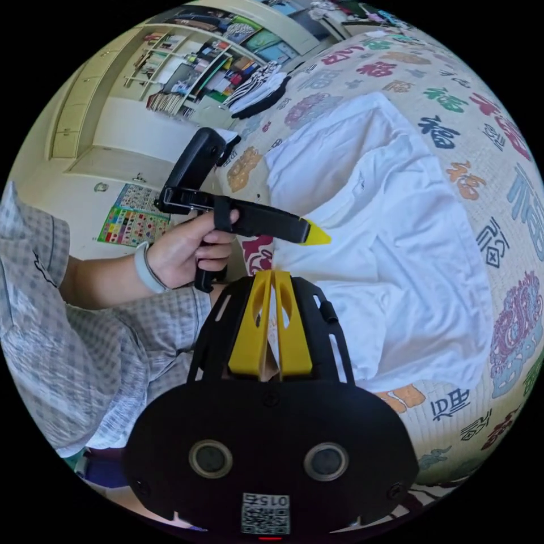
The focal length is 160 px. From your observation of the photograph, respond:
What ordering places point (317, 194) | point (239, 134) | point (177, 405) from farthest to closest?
1. point (239, 134)
2. point (317, 194)
3. point (177, 405)

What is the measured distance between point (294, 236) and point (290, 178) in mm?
218

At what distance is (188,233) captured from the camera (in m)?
0.150

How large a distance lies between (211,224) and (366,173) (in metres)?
0.224

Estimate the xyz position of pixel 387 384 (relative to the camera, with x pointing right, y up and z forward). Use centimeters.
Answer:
(16.0, -15.3, 15.7)

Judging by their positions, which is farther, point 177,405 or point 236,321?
point 236,321

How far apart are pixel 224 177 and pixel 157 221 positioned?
1230mm

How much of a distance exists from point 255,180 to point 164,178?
215.2cm

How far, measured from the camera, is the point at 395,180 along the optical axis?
16.1cm

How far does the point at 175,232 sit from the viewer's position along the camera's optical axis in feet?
0.498

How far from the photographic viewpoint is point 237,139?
19.04 inches

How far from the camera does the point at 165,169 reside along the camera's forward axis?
5.615 feet

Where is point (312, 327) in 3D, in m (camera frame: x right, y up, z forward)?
(0.019, -0.026, 0.075)

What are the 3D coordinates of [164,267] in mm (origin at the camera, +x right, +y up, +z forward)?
(-129, 10, 164)

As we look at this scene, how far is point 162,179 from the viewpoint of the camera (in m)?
1.583

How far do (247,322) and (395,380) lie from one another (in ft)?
0.751

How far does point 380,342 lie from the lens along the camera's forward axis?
173 millimetres

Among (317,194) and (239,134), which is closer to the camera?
(317,194)

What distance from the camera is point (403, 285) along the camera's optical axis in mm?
161

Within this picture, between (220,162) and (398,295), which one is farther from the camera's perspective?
(220,162)

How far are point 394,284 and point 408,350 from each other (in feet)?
0.295

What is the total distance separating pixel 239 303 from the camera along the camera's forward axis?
0.089m

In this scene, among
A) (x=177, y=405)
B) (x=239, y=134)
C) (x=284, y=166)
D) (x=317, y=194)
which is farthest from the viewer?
(x=239, y=134)
